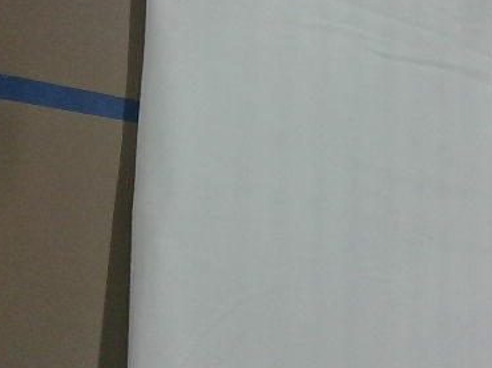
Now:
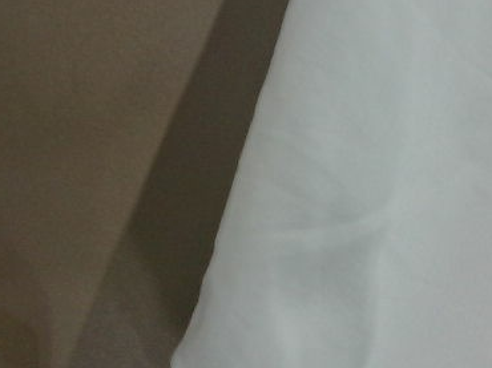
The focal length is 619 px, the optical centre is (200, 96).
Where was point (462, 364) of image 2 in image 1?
out of view
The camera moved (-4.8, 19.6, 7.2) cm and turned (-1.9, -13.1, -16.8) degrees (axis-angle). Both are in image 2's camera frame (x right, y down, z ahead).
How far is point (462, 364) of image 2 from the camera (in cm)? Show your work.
Same point in image 1: out of view, so can't triangulate
Depth ≈ 19.1 cm
